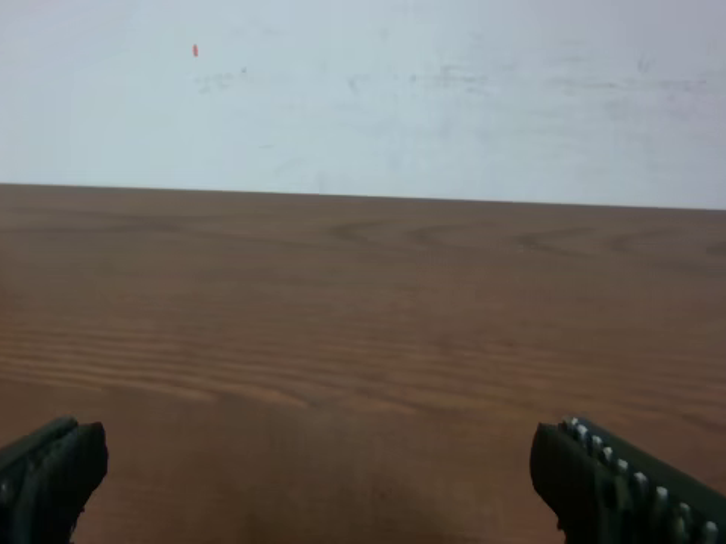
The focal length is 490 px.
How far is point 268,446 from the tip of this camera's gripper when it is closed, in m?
0.212

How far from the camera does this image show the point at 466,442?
11.87 inches

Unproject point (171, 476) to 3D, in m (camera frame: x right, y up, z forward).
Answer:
(-0.107, -0.115, 0.266)

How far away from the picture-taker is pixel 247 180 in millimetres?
612

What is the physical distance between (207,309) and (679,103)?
546 millimetres

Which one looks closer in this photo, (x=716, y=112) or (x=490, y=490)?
(x=490, y=490)

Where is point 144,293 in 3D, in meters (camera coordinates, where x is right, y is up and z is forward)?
(-0.191, -0.019, 0.415)

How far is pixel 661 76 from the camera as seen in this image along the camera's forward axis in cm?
54.8

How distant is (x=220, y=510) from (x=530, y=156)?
0.509 metres

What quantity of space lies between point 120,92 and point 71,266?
23.2 cm

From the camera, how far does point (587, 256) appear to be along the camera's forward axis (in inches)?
20.09

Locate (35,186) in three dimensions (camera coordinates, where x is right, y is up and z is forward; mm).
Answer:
(-431, 113, 610)

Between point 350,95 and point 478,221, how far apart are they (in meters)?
0.204

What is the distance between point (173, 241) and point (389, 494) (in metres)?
0.348

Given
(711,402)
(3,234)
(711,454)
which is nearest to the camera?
(711,454)

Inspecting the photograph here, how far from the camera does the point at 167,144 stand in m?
0.587

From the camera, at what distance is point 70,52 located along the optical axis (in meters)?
0.531

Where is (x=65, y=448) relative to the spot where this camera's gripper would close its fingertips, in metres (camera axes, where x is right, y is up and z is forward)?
(-0.040, 0.005, -0.019)

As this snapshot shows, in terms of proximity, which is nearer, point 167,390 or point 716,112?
point 167,390

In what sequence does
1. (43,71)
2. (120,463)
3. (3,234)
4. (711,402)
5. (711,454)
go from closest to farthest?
(120,463) < (711,454) < (711,402) < (3,234) < (43,71)

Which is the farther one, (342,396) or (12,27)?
(12,27)

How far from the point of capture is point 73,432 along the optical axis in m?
0.079

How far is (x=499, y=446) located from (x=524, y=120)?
1.315ft

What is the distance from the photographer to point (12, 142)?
1.922ft

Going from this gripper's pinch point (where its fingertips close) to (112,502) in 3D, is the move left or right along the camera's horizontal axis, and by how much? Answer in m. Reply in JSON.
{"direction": "left", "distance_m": 0.125}

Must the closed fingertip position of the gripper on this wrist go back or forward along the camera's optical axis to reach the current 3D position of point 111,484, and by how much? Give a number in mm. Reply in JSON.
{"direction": "forward", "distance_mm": 165}

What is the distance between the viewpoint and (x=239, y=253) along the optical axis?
0.485 meters
